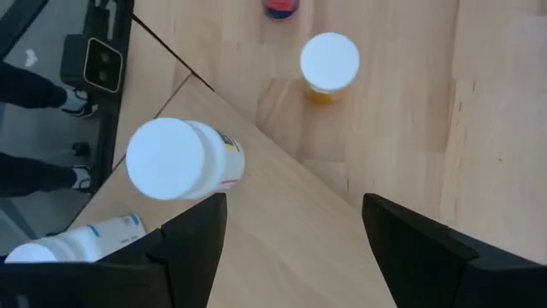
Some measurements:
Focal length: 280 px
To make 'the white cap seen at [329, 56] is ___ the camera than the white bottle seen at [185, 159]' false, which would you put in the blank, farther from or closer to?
closer to

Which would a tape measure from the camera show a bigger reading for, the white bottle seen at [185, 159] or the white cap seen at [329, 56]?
the white cap

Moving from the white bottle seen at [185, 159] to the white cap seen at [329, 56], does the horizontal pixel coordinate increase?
yes

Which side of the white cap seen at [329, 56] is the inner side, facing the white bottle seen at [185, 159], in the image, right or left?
left

